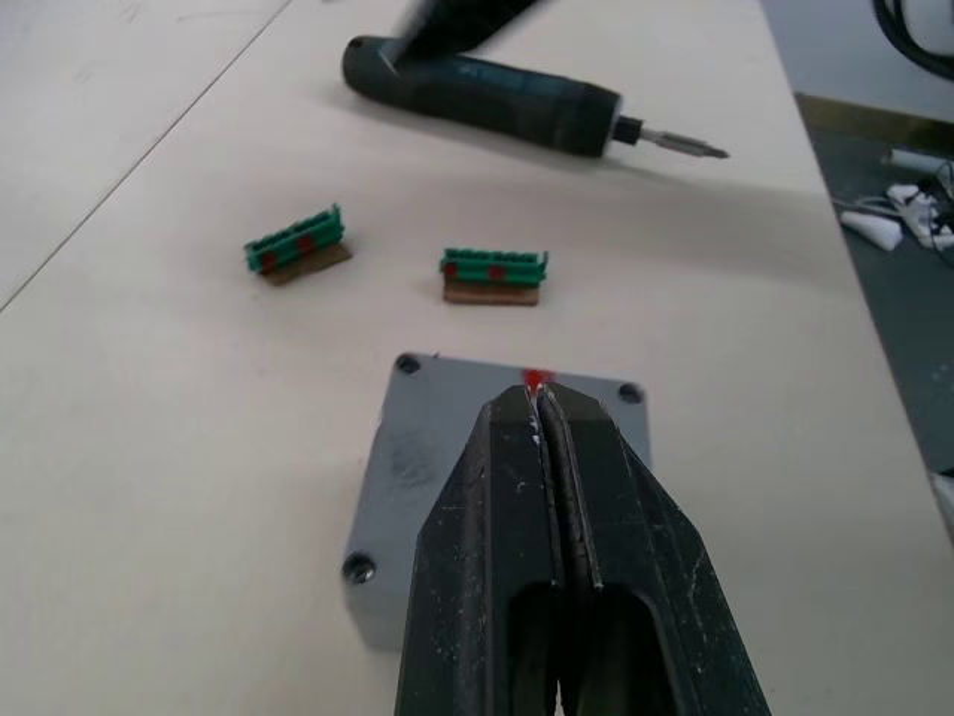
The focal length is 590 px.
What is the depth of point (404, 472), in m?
0.15
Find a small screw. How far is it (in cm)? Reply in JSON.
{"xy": [359, 567], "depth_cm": 13.5}
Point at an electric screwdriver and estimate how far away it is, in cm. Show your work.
Pixel: (568, 115)
Edges: (344, 59), (728, 155)
Size in pixels = √((728 − 344)² + (155 − 59)²) = 396 px
True size ≈ 22.0 cm
Distance = focal length × true size ÷ size in pixels = 590 × 22.0 ÷ 396 = 32.8 cm
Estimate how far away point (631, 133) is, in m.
0.32
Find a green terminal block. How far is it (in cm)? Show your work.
Pixel: (283, 246)
Edges: (248, 263), (340, 221)
Size in pixels = √((340 − 248)² + (263 − 221)²) = 101 px
True size ≈ 4.4 cm
Distance = focal length × true size ÷ size in pixels = 590 × 4.4 ÷ 101 = 25.7 cm
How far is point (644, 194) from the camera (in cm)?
31.3
